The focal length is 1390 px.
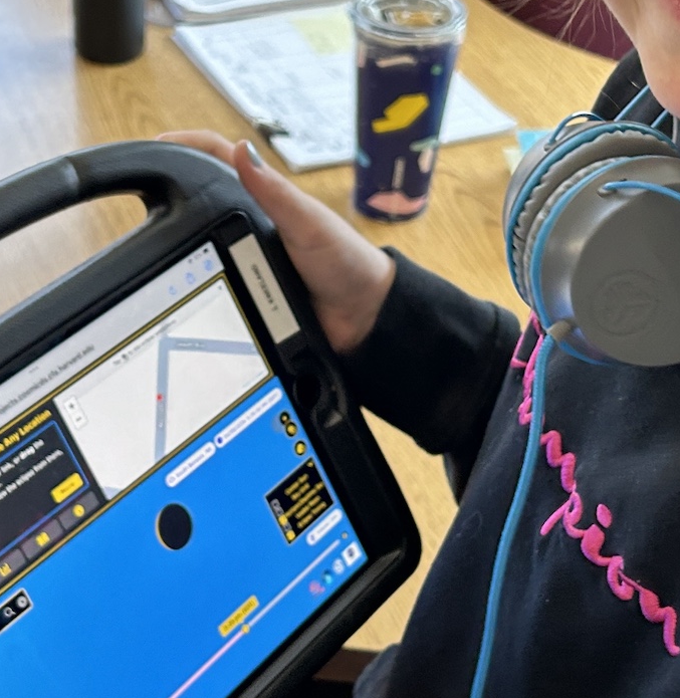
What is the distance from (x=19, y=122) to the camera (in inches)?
49.1

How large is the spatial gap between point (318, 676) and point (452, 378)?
0.26 m

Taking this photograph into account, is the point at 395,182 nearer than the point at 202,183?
No

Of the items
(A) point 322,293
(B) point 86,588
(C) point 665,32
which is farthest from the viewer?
(A) point 322,293

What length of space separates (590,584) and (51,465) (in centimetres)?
28

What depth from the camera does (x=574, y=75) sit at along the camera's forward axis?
1.37 m

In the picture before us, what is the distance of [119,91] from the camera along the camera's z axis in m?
1.30

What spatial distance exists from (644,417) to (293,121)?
0.69 meters

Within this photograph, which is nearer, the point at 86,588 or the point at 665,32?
the point at 665,32

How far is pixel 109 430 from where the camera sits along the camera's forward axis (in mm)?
737

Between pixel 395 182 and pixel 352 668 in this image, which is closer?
pixel 352 668

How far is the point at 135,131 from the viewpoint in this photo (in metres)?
1.24

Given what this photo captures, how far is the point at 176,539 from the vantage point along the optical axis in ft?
2.51

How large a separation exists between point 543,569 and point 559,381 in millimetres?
103

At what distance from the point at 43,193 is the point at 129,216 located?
403 mm

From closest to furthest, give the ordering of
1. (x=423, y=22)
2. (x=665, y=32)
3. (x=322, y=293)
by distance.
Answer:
(x=665, y=32) < (x=322, y=293) < (x=423, y=22)

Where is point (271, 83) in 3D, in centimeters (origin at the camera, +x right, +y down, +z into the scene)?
(-6, -25, 130)

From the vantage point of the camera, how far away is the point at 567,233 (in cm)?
60

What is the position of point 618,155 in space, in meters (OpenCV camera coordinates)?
(0.13, -0.09, 0.62)

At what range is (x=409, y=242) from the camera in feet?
3.71

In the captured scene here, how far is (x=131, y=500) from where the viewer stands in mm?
748

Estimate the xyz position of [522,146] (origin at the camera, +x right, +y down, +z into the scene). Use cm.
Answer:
(17, -18, 125)

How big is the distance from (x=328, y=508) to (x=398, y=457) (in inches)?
5.3
